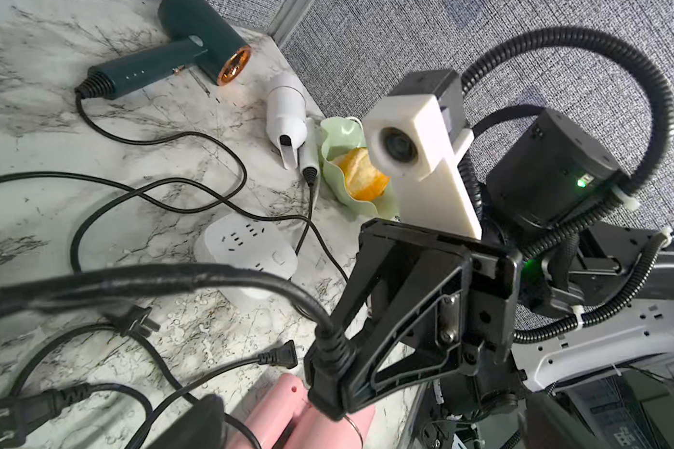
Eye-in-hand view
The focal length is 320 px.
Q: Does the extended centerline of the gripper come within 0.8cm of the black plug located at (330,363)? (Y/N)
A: N
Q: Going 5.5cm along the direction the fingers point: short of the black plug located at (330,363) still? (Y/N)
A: N
